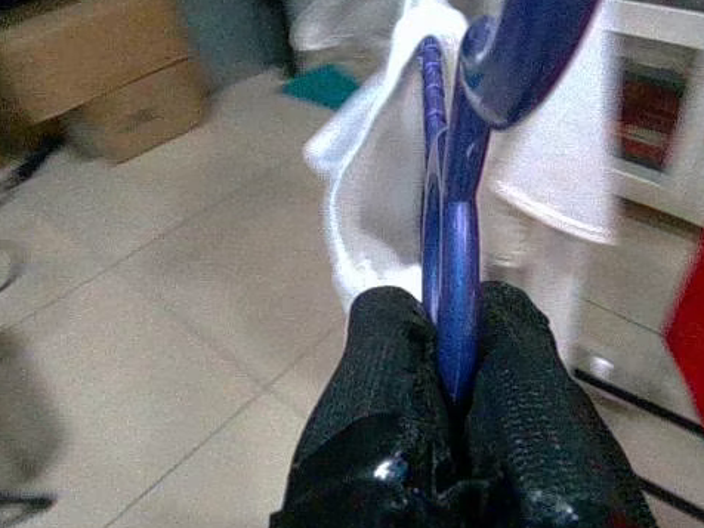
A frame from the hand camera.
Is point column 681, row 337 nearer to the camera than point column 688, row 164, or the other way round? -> point column 681, row 337
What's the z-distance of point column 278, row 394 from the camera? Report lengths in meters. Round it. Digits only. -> 1.06
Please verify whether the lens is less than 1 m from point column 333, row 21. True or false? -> True.
